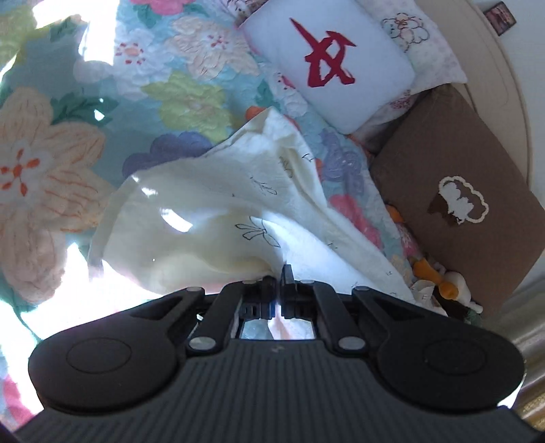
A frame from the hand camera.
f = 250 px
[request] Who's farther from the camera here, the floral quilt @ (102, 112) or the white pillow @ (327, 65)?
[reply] The white pillow.
